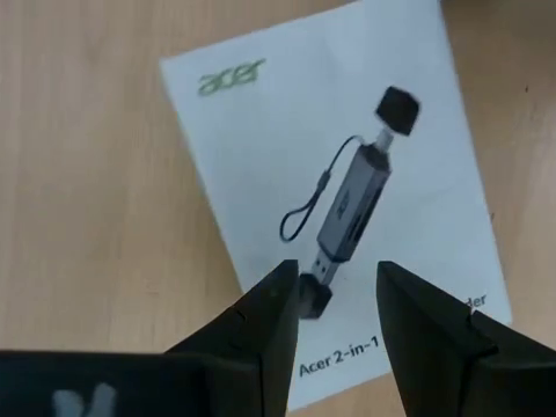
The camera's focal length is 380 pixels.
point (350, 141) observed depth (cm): 12.7
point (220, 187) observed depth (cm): 12.6
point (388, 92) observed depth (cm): 12.6
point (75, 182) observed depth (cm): 12.1
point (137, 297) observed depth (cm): 12.7
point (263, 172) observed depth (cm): 12.6
